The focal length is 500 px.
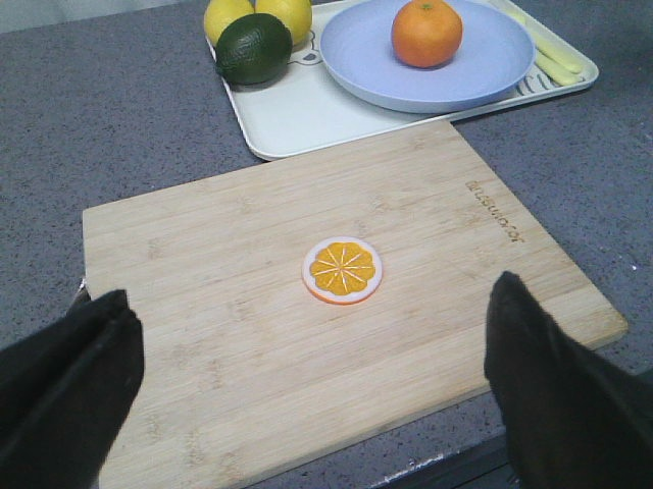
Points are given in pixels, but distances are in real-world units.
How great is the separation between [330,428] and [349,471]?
0.024 meters

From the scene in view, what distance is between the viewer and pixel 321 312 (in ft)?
1.092

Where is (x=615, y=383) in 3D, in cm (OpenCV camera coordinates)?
(4.1, 2.3, 7.2)

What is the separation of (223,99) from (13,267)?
25.2cm

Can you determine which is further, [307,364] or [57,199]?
[57,199]

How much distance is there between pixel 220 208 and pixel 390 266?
0.466ft

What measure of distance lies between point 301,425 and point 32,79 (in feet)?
1.615

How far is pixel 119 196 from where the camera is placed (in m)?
0.431

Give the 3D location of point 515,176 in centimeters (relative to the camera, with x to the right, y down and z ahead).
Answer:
(16.4, -3.9, 43.8)

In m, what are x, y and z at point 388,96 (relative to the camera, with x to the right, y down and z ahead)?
(0.057, -0.119, 0.472)

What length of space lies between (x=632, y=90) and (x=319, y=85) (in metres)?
0.323

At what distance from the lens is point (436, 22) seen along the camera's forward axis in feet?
1.657

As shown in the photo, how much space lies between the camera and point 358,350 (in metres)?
0.314

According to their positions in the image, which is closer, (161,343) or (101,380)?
(101,380)

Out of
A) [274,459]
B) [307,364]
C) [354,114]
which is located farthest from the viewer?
[354,114]

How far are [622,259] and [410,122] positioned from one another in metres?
0.218

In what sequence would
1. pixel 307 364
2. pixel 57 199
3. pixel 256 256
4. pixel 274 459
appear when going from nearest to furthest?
pixel 274 459
pixel 307 364
pixel 256 256
pixel 57 199

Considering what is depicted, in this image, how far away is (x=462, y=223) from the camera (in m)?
0.383

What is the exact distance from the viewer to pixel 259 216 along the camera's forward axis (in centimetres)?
39.1

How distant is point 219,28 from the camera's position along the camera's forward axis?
0.535m

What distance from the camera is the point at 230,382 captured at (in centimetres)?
30.2

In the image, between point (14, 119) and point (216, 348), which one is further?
point (14, 119)

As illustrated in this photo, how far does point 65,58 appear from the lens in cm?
58.5
